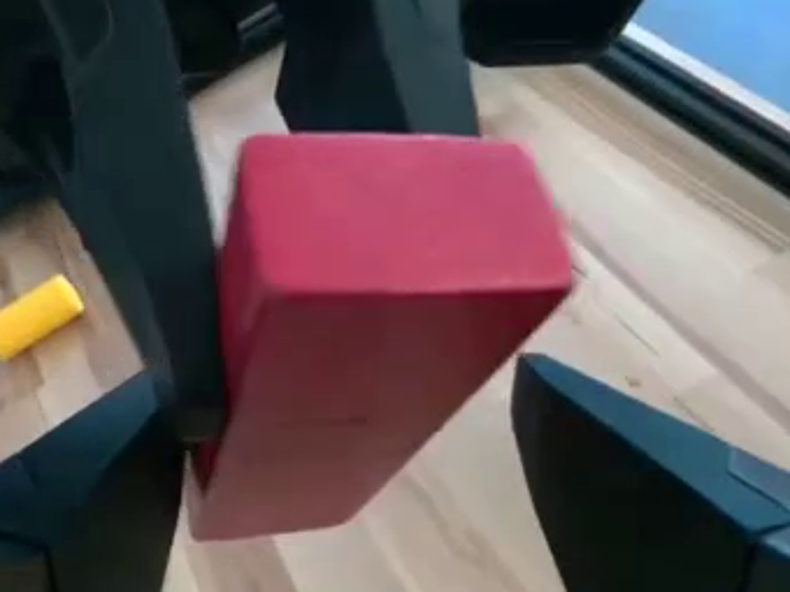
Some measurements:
**Question:** If the photo were rotated 180 degrees, which side of the red block at (396, 277) would the yellow block at (49, 305) be on, right or left?
**Answer:** right

**Question:** Which way, left or right, should the yellow block at (49, 305) be pushed, as seen from the camera, to bring it to the middle of the picture?
**Answer:** right

